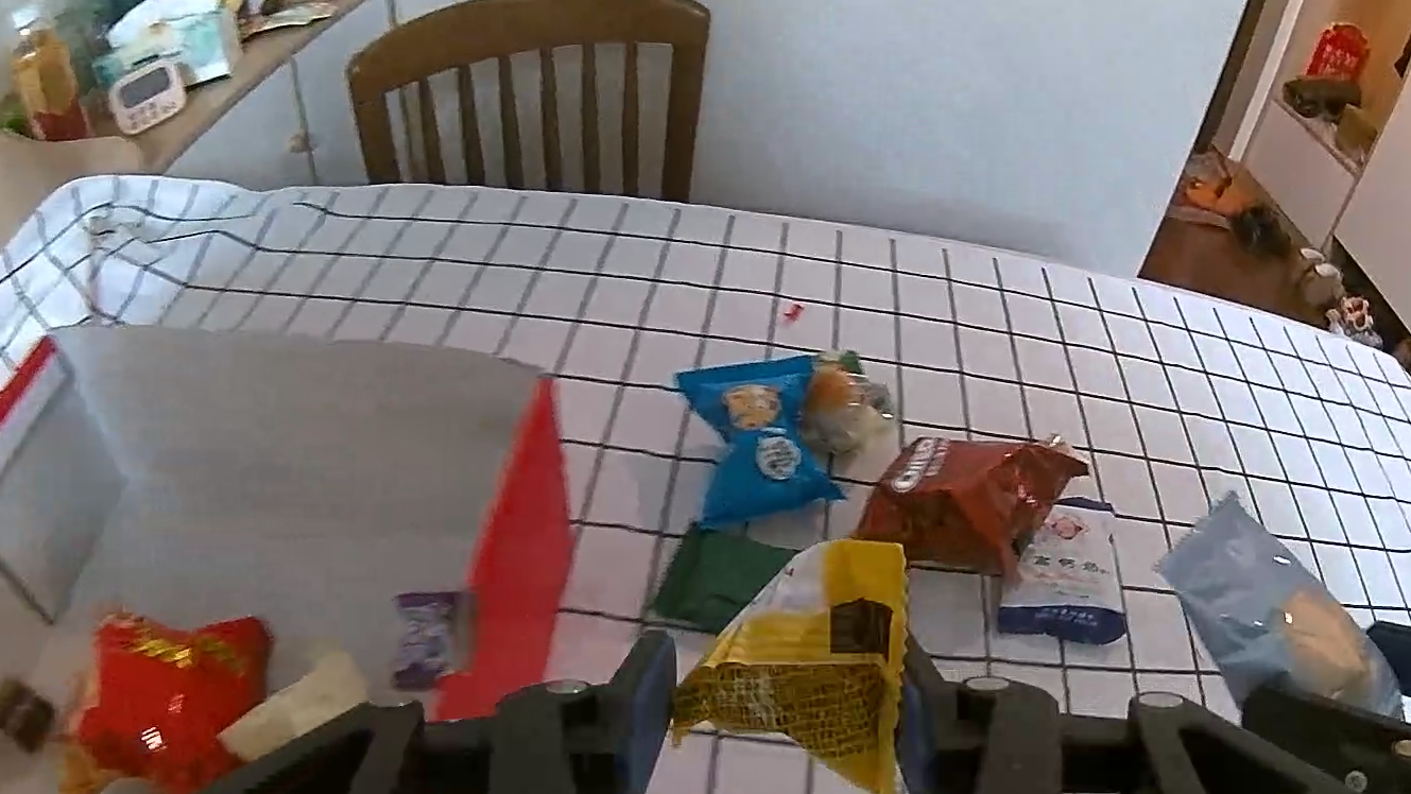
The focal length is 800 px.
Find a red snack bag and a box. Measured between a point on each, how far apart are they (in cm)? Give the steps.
Red snack bag: pixel (957, 501), depth ≈ 32.2 cm
Box: pixel (178, 477), depth ≈ 32.8 cm
Gap across the image ≈ 38.4 cm
Depth gap = 32.8 − 32.2 = 0.6 cm
Distance = √(gap across the image² + depth gap²) = √(38.4² + 0.6²) = 38.4 cm
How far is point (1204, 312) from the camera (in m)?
0.553
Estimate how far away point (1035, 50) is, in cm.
102.4
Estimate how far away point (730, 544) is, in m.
0.355
